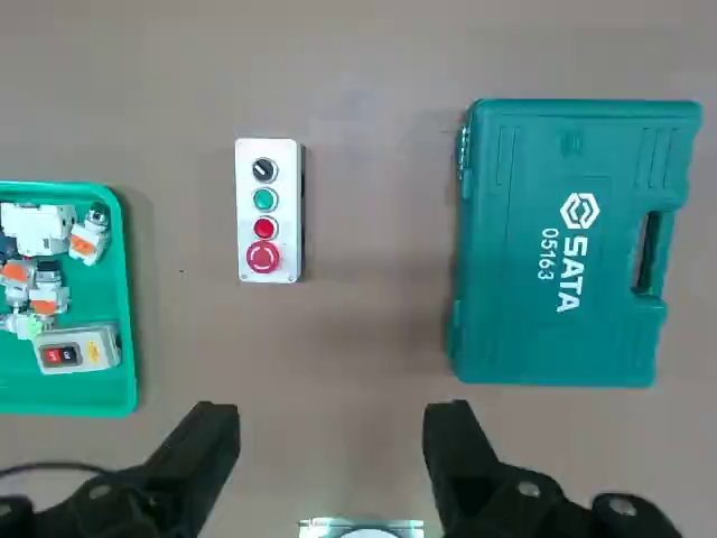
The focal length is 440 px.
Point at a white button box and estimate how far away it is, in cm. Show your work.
Pixel: (268, 213)
Opposite edges: (269, 139), (269, 283)
Size in pixels = 283 - 139 = 144 px
True size: about 16.7 cm
Distance = focal length * true size / size in pixels = 440 * 16.7 / 144 = 51.0 cm
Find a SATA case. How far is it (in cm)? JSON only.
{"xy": [571, 241], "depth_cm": 50.2}
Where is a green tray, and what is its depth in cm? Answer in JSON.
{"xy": [122, 323], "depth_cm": 59.3}
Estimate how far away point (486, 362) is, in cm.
53.7
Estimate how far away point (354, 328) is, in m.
0.612
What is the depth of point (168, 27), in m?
0.530
